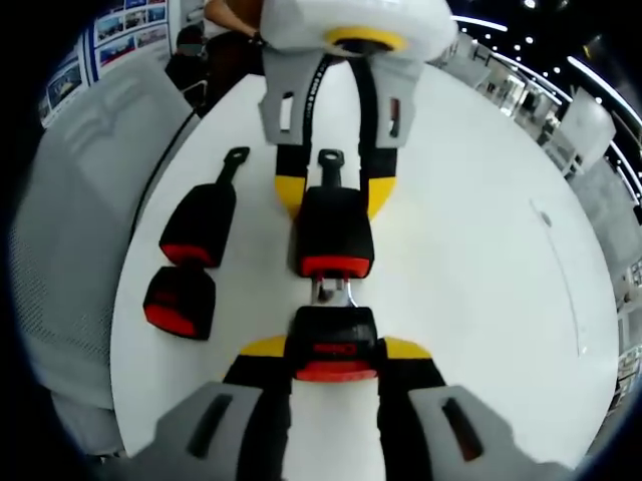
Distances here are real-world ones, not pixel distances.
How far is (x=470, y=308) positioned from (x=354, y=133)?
249 mm

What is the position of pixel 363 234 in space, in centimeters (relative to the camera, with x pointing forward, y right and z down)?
(13.8, 2.3, -0.7)

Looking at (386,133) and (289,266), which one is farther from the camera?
(289,266)

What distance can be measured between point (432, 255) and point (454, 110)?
1.621 feet

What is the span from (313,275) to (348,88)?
1.422 feet

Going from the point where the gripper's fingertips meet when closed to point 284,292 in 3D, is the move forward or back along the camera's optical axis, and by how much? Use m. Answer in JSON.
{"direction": "forward", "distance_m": 0.020}

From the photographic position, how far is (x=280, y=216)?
0.178 m

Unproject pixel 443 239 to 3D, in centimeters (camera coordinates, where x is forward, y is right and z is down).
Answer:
(17.8, 10.8, -0.5)

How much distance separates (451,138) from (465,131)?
93 mm

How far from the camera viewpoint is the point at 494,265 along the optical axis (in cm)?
16.8

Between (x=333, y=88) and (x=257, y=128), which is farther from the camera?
(x=333, y=88)

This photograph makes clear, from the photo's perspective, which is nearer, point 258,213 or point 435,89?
point 258,213

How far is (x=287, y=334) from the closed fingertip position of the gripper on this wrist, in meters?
0.032

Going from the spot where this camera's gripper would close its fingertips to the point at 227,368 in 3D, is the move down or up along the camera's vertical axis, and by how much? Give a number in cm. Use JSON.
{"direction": "down", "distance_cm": 2.1}

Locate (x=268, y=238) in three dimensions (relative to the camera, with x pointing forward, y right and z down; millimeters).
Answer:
(167, -49, -5)

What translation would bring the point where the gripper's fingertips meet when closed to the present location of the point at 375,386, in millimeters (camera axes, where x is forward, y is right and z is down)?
(-10, 27, 31)

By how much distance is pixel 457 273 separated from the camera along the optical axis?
0.162 meters

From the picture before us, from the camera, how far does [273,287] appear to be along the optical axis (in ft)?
0.480

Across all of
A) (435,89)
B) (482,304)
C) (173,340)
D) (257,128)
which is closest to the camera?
(173,340)

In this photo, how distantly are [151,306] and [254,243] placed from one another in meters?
0.096

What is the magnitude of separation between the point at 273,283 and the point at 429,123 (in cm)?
37.9

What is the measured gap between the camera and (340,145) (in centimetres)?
23.9

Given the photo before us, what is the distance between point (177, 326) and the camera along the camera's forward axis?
0.335 ft

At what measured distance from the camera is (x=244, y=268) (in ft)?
0.499

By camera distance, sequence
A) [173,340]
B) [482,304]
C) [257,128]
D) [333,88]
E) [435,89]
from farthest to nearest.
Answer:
1. [435,89]
2. [333,88]
3. [257,128]
4. [482,304]
5. [173,340]

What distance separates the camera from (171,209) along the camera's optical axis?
0.578ft

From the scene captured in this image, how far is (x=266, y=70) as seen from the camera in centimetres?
8.4
